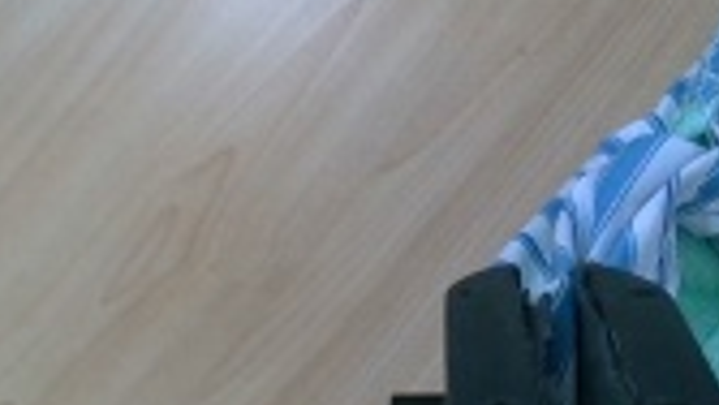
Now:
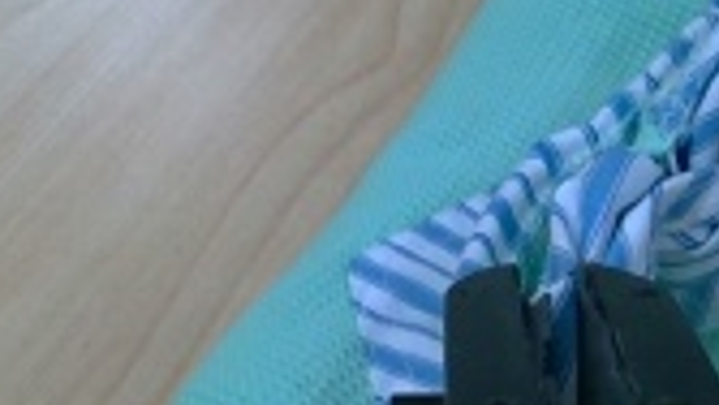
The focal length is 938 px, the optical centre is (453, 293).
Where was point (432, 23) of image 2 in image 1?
out of view
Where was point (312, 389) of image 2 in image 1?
out of view
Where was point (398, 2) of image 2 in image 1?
out of view
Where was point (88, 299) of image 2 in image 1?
out of view
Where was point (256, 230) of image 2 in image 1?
out of view
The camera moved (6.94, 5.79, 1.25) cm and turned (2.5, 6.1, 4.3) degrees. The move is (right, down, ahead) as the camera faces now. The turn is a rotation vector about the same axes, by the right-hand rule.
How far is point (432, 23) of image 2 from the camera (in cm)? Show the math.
Same point in image 1: out of view, so can't triangulate
Depth by eye ≈ 23.8 cm
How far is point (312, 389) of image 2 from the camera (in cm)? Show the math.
Same point in image 1: out of view, so can't triangulate
Depth by eye ≈ 17.9 cm
